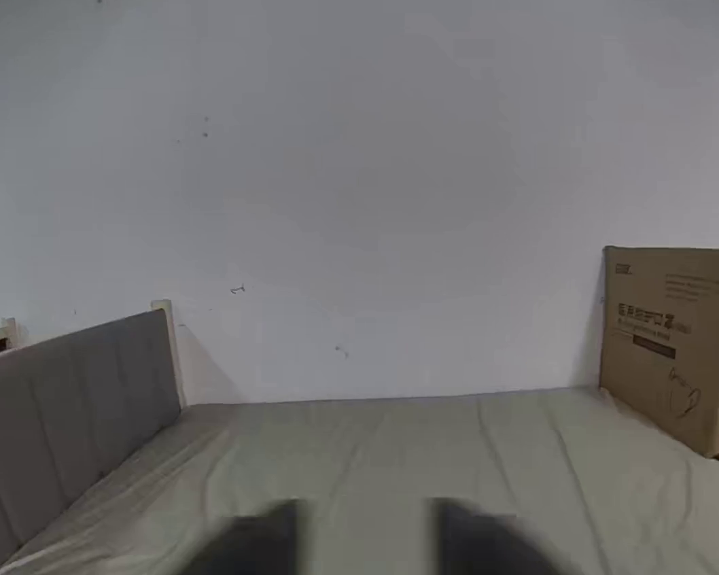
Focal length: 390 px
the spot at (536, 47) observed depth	44.7 in
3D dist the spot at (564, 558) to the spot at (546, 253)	38.3 in
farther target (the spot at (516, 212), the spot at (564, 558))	The spot at (516, 212)
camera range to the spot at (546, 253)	47.0 in
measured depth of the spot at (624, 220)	45.8 in
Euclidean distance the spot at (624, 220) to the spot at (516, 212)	16.9 in
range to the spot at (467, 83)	45.9 in
